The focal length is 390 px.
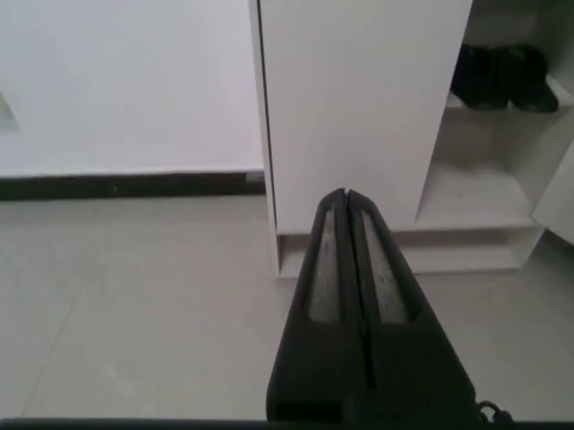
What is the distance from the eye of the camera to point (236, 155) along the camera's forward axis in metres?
0.832

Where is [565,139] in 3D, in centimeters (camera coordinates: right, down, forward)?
(42.3, -11.6, 56.8)

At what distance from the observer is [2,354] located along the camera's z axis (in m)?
0.655

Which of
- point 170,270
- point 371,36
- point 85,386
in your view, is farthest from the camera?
point 170,270

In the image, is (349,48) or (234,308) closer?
(349,48)

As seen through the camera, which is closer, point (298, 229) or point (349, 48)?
point (349, 48)

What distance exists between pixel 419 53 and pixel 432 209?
30.4 centimetres

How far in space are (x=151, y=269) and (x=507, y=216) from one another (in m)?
0.649

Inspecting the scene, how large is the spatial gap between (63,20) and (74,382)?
57.2 centimetres

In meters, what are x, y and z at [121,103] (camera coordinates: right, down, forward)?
(-0.306, -0.208, 0.758)

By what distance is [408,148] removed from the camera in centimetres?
52.8

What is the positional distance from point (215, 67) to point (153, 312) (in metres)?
0.442

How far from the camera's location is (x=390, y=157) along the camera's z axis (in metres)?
0.536

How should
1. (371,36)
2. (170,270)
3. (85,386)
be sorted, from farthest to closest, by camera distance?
(170,270) > (85,386) > (371,36)

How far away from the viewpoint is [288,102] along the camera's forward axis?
18.67 inches

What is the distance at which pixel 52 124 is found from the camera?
0.788m

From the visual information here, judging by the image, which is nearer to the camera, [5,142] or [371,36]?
[371,36]

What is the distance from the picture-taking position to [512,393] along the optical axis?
56.4 centimetres

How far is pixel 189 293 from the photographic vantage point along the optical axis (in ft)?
2.364

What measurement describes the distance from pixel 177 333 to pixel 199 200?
0.323 metres

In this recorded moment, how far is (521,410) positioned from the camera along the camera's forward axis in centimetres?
54.7

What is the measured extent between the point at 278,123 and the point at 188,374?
0.404 m

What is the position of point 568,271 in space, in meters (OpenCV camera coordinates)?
(0.542, 0.109, 0.716)
